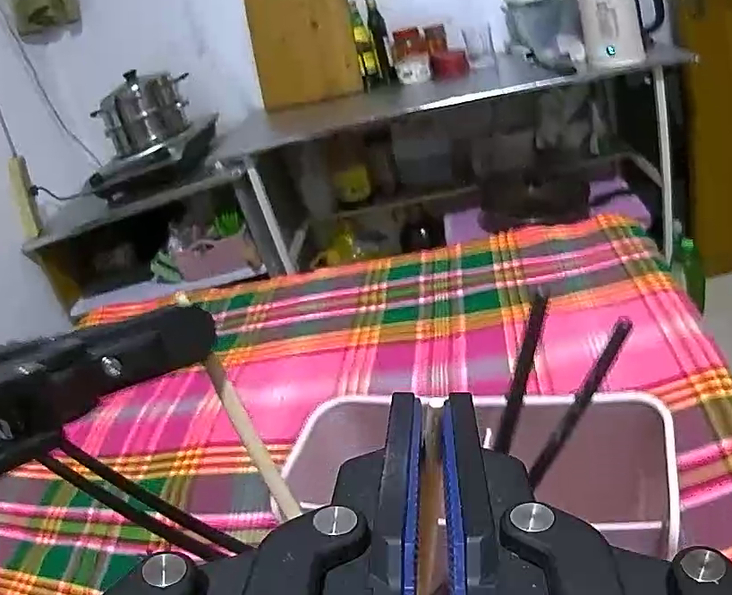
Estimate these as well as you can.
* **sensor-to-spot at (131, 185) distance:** 1.31 m
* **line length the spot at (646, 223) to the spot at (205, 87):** 1.35 m
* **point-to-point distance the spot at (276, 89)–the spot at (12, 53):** 0.86 m
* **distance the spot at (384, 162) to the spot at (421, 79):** 0.27 m
